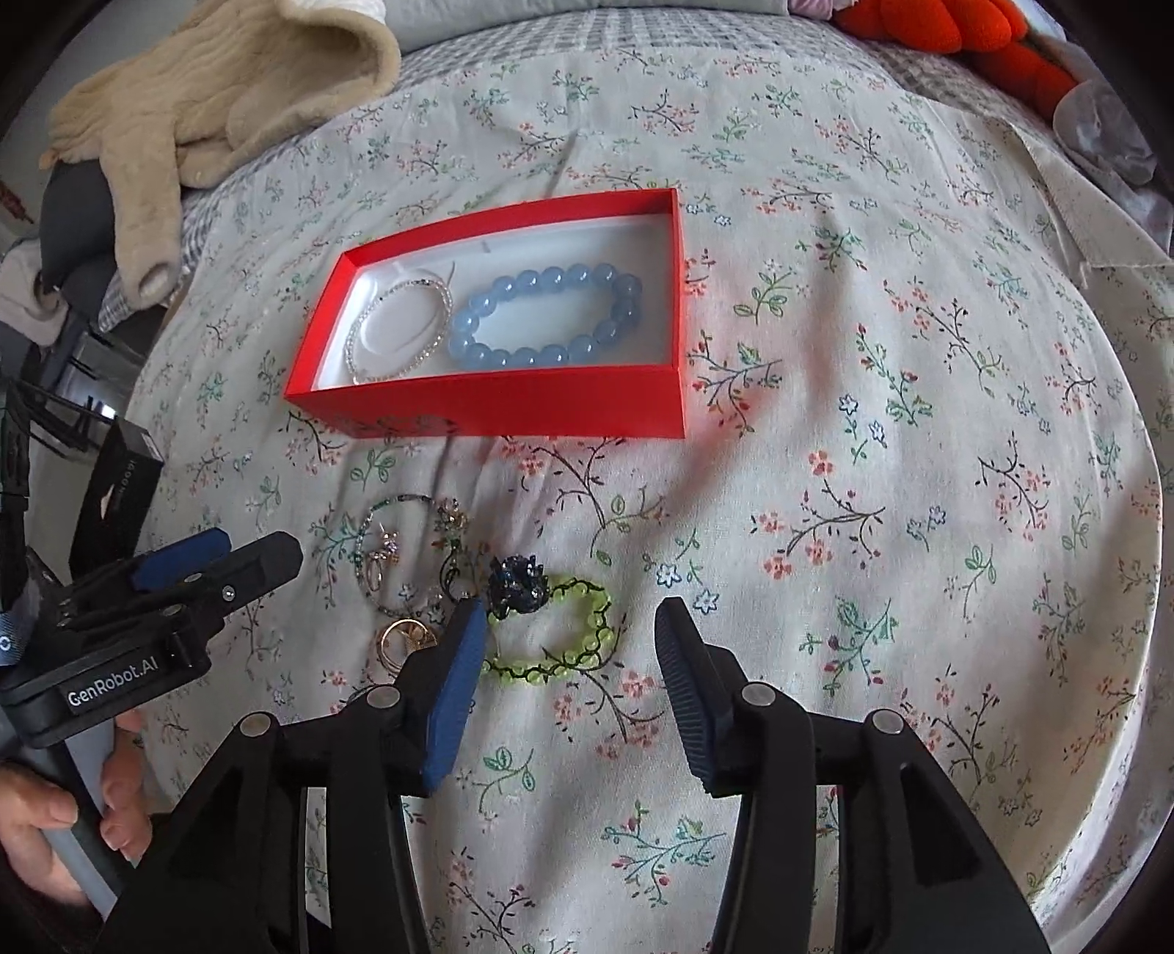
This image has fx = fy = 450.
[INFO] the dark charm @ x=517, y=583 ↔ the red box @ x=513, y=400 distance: 7 centimetres
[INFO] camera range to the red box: 17 centimetres
